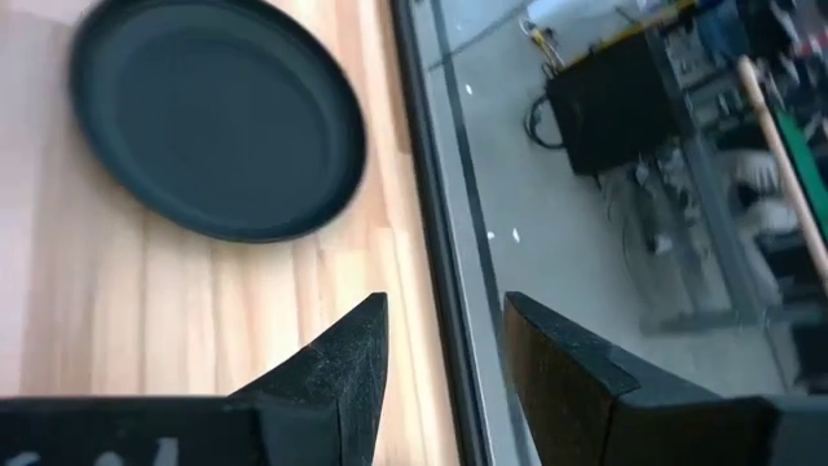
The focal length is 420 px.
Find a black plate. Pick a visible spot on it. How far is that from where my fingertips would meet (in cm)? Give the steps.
Where the fingertips would meet: at (451, 307), depth ≈ 10.9 cm
Black plate: at (221, 117), depth ≈ 29.7 cm
Forward = object depth - fingertip depth = 29.7 - 10.9 = 18.8 cm
Right of the fingertips ≈ -14.5 cm
Down from the fingertips ≈ -10.3 cm
Total distance = sqrt(forward^2 + right^2 + down^2) = sqrt(18.8^2 + (-14.5)^2 + (-10.3)^2) = 25.9 cm
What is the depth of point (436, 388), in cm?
35.8
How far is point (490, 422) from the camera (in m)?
0.365
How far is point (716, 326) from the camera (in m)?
2.180
